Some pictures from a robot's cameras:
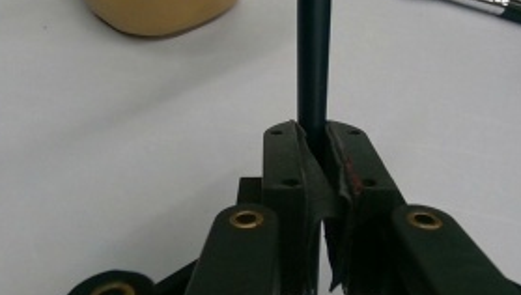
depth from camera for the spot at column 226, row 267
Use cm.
around 5.9cm

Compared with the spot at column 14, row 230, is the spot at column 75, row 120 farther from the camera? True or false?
true

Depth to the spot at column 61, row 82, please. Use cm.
around 16.5cm

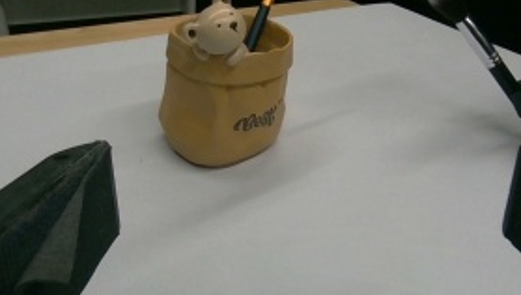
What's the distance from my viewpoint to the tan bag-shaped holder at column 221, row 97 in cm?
around 23.5cm

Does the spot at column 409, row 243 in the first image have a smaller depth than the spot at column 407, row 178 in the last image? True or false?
true

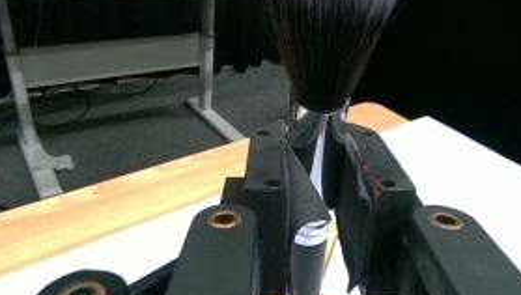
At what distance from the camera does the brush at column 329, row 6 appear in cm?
around 7.5cm

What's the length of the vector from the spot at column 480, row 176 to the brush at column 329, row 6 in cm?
around 49.1cm

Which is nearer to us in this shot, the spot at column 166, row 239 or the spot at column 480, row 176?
the spot at column 166, row 239

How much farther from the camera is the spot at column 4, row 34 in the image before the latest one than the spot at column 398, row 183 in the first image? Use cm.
126.9cm

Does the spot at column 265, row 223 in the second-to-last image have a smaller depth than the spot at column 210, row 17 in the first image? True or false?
false

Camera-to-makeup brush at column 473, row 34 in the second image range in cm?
around 30.6cm

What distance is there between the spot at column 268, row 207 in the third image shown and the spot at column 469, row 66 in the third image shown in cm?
around 132.6cm

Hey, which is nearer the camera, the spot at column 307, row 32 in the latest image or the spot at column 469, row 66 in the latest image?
the spot at column 307, row 32 in the latest image

